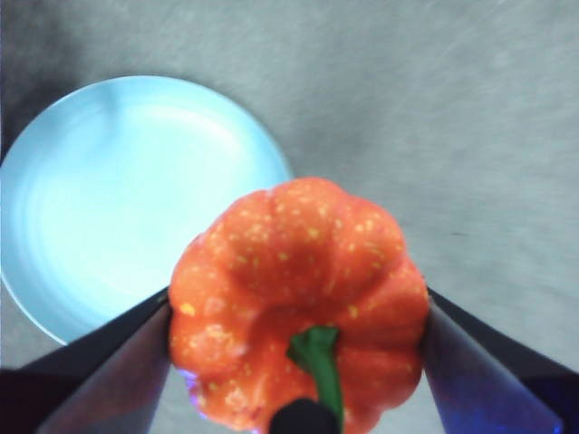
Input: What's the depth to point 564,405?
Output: 2.6 inches
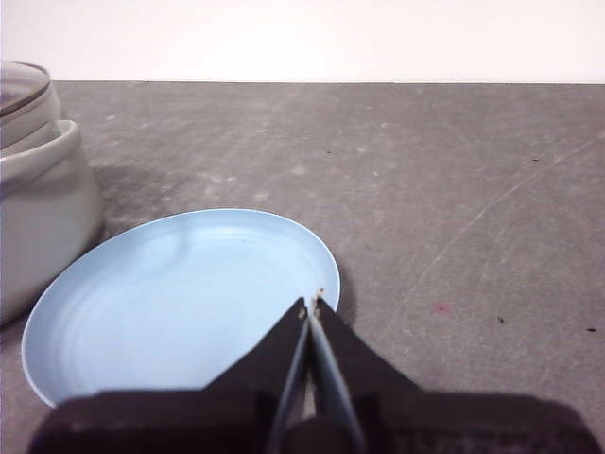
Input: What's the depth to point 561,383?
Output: 9.4 inches
